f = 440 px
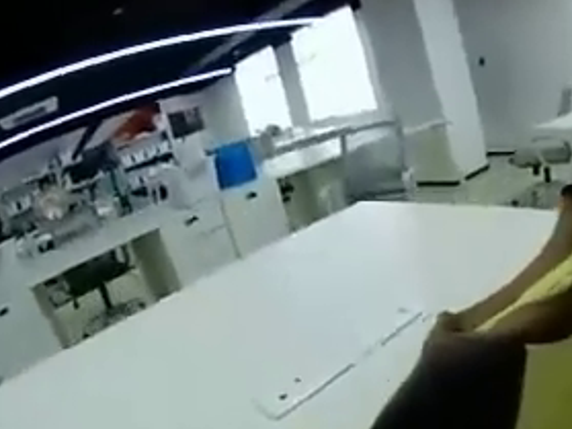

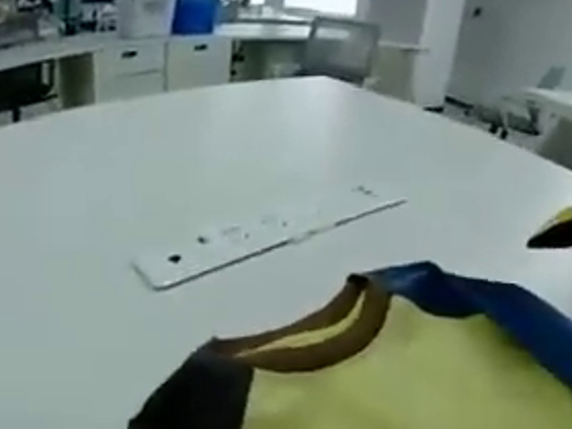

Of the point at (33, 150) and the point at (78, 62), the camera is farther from the point at (78, 62).
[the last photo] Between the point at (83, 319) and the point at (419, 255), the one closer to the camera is the point at (83, 319).
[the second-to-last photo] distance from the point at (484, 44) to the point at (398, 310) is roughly 5.31m
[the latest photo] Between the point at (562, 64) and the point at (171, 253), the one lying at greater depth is the point at (562, 64).
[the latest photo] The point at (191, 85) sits 2.30m from the camera.
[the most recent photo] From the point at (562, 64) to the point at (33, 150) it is 5.15m.
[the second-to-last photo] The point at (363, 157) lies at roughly 2.92m from the camera.
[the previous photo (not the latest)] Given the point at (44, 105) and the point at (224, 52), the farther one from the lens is the point at (224, 52).
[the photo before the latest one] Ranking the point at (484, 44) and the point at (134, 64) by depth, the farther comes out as the point at (134, 64).
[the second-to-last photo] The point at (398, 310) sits 0.64m from the camera.
